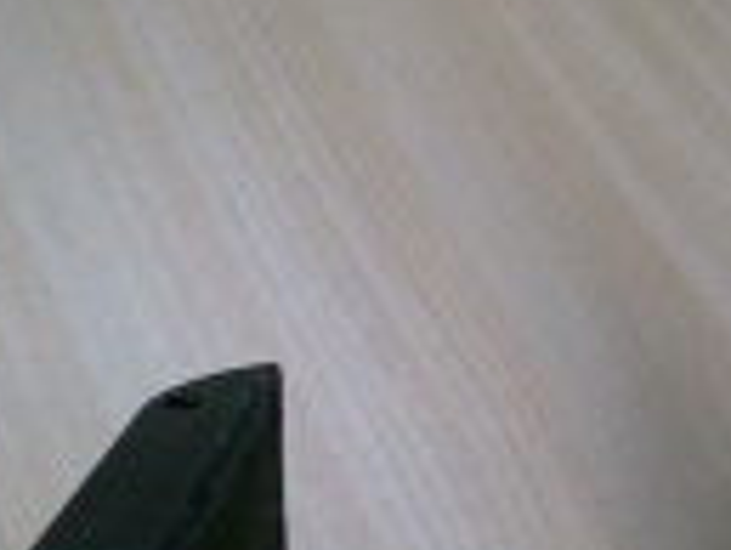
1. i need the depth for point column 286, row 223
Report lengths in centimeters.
The depth is 18.4 centimeters.
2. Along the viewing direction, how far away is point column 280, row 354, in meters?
It's roughly 0.179 meters from the lens.
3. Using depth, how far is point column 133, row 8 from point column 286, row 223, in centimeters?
About 4.8 centimeters apart.
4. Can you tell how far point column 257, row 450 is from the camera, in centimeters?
Its depth is about 9.3 centimeters.
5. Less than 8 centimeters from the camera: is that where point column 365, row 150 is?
no
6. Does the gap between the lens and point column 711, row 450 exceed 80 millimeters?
yes
